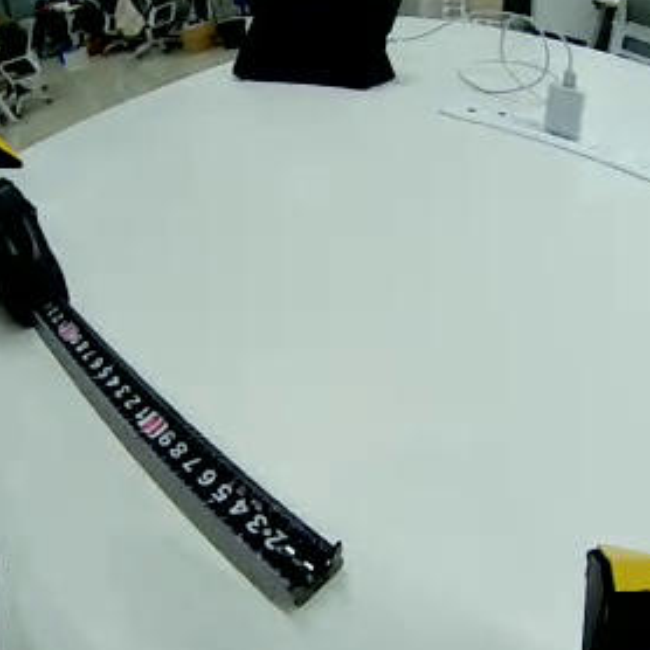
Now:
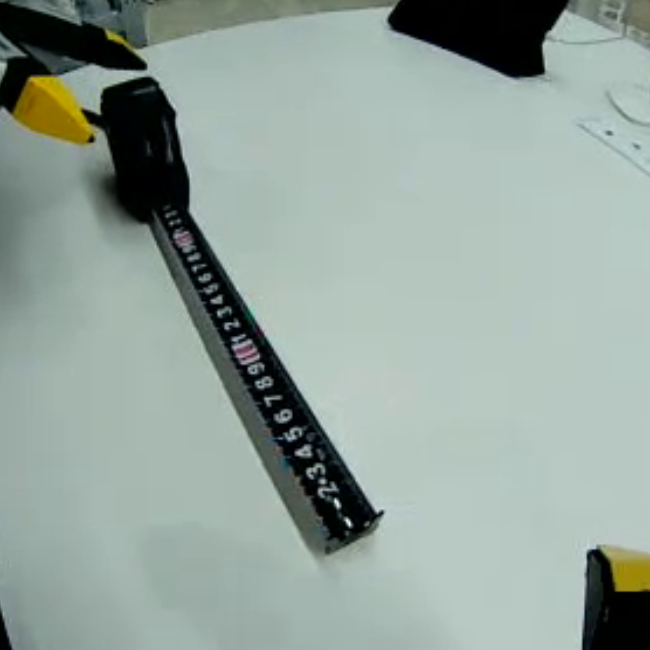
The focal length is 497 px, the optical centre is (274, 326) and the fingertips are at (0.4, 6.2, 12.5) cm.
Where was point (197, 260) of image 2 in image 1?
[86, 349]
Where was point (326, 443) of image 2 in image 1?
[258, 491]
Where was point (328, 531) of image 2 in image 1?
[289, 582]
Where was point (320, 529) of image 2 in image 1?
[280, 583]
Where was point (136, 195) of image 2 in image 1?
[15, 300]
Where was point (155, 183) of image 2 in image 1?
[30, 284]
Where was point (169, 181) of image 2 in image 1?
[43, 277]
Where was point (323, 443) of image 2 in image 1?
[256, 492]
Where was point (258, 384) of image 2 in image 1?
[173, 453]
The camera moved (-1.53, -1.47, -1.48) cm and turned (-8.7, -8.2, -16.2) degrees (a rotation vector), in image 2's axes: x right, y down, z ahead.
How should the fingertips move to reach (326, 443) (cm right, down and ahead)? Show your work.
Match in image 1: (258, 491)
Lens distortion: too large to triangulate
Estimated depth ≈ 20.4 cm
Right of the camera = (x − centre x) × depth ÷ focal length = (326 − 274) × 20.4 ÷ 497 = 2.1 cm
Down from the camera = (y − centre y) × depth ÷ focal length = (443 − 326) × 20.4 ÷ 497 = 4.8 cm
Offset = (right, down, depth) − fingertips = (2.1, 4.8, 20.4) − (0.4, 6.2, 12.5) = (1.7, -1.4, 7.9) cm
Between the fingers? no
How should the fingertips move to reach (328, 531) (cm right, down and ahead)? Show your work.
Match in image 1: (289, 582)
Lens distortion: too large to triangulate
Estimated depth ≈ 18.0 cm
Right of the camera ≈ 2.1 cm
Down from the camera ≈ 8.0 cm
Offset = (right, down, depth) − fingertips = (2.1, 8.0, 18.0) − (0.4, 6.2, 12.5) = (1.7, 1.8, 5.5) cm
Between the fingers? no
